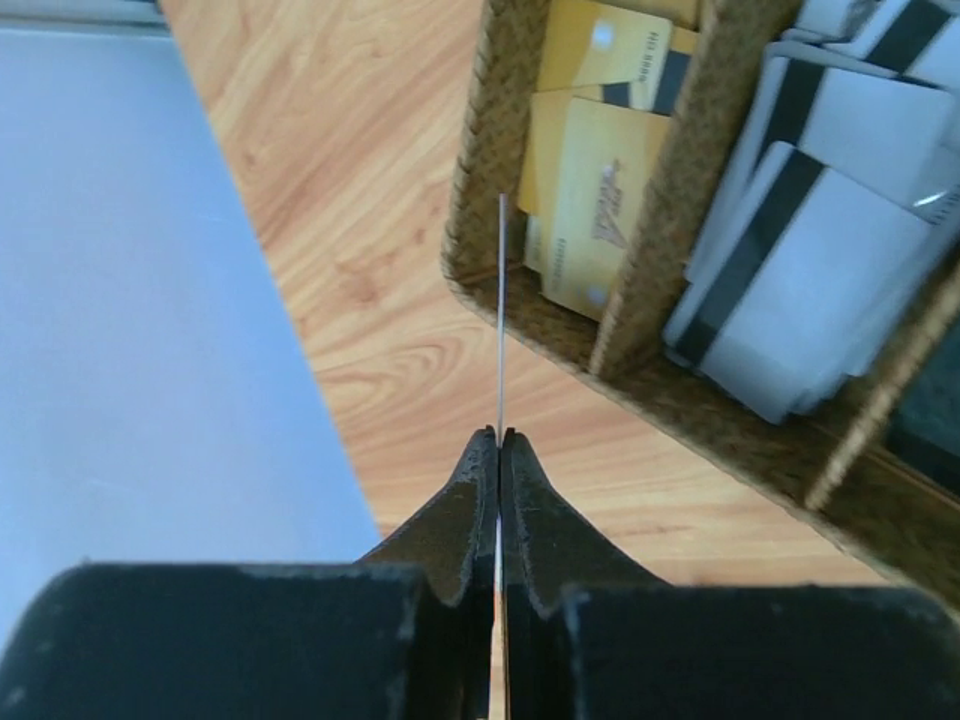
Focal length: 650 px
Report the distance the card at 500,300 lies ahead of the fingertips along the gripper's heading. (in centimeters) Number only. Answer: 11.0
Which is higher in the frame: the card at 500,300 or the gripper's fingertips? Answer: the card at 500,300
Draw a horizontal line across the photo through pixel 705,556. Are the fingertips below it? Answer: no
